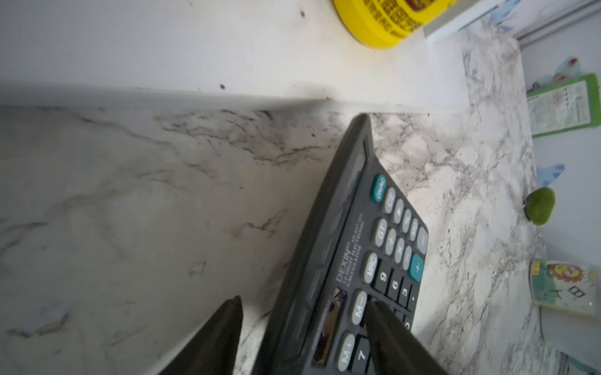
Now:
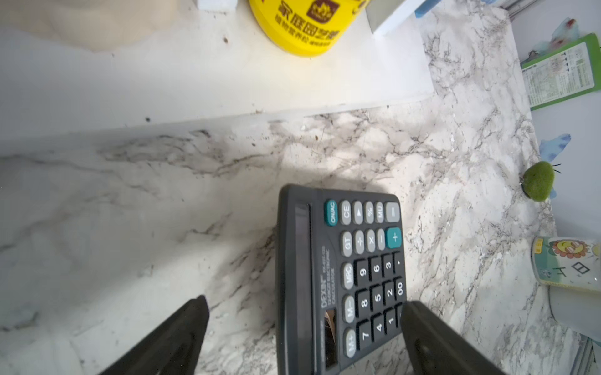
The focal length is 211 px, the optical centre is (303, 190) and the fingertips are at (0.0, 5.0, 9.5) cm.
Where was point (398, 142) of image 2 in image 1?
[435, 152]
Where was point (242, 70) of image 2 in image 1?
[315, 50]
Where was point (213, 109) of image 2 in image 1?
[286, 88]
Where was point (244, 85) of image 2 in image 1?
[317, 67]
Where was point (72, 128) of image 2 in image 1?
[140, 84]
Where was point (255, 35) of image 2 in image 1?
[329, 14]
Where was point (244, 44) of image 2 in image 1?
[318, 22]
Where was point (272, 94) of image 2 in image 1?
[340, 82]
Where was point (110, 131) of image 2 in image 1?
[179, 94]
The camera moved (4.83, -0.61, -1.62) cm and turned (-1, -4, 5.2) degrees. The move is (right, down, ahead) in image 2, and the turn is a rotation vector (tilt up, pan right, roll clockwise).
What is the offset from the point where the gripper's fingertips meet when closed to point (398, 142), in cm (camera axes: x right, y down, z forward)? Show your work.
Match in image 1: (435, 152)
Lens distortion: small
Corrected for the turn = (435, 152) rotated by (1, 4, -5.2) degrees = (453, 133)
Disparity in x = 453 − 398 = 55 px
Pixels from centre = 453 − 303 = 150 px
Depth = (focal length × move right − pixels from centre × move ahead) / disparity = (211 × 4.83 − 150 × (-1.62)) / 55 = (1019.13 − (-243)) / 55 = 1262.13 / 55 = 22.9 cm
Right of the camera ≈ 10.4 cm
Down from the camera ≈ -5.0 cm
From the fingertips = (right, down, depth) − fingertips = (10.4, -5.0, 22.9) − (0.0, 5.0, 9.5) = (10.4, -10.0, 13.4) cm
If I closed now, would that point be between the fingertips? no
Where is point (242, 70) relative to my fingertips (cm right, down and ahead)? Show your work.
Match in image 1: (315, 50)
Lens distortion: small
Corrected for the turn = (315, 50) rotated by (1, 4, -5.2) degrees = (317, 43)
Disparity in x = 317 − 242 = 75 px
Pixels from centre = 317 − 303 = 14 px
Depth = (focal length × move right − pixels from centre × move ahead) / disparity = (211 × 4.83 − 14 × (-1.62)) / 75 = (1019.13 − (-22.68)) / 75 = 1041.81 / 75 = 13.9 cm
Right of the camera ≈ -4.0 cm
Down from the camera ≈ -7.4 cm
From the fingertips = (right, down, depth) − fingertips = (-4.0, -7.4, 13.9) − (0.0, 5.0, 9.5) = (-4.0, -12.4, 4.4) cm
If I closed now, would that point be between the fingertips? no
